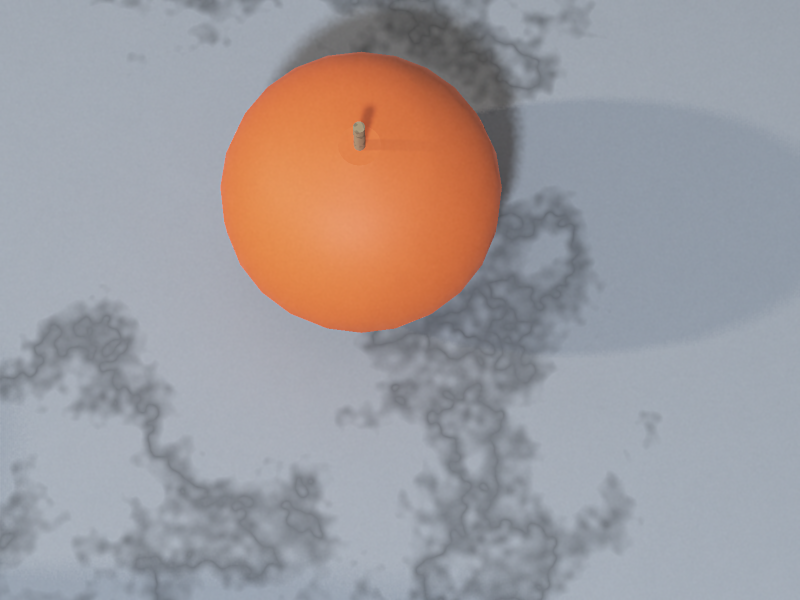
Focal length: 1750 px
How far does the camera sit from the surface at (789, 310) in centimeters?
~42.2 cm
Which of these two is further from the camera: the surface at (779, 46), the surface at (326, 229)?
the surface at (779, 46)
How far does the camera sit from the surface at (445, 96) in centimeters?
~38.4 cm
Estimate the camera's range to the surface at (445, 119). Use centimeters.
~37.9 cm
